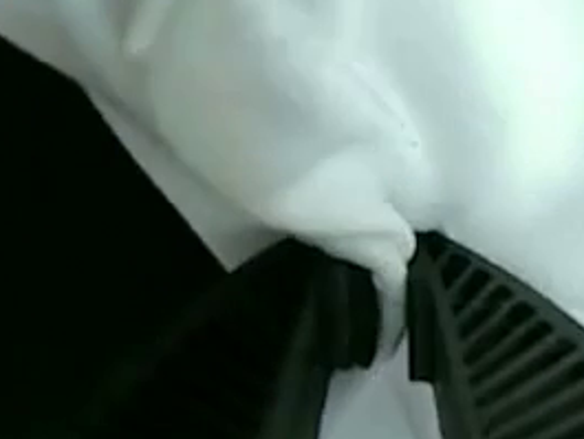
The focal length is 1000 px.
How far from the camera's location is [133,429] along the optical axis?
0.099 meters

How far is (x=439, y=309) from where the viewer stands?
0.112 meters

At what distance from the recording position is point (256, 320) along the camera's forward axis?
11.2cm

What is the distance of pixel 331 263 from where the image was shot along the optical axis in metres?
0.123

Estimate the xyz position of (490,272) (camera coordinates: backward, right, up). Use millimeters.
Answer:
(-116, 23, -6)

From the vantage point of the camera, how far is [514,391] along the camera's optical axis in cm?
9.9

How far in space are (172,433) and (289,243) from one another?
0.034m

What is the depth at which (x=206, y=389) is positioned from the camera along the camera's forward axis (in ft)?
0.339

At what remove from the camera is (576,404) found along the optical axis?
0.097m

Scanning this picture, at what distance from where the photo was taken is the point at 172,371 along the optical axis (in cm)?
10.6

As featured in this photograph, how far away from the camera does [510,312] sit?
0.110 metres

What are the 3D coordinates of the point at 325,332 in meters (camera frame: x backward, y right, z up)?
(-0.120, 0.004, -0.013)

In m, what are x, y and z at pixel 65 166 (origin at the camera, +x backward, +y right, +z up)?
(-0.140, -0.030, 0.007)
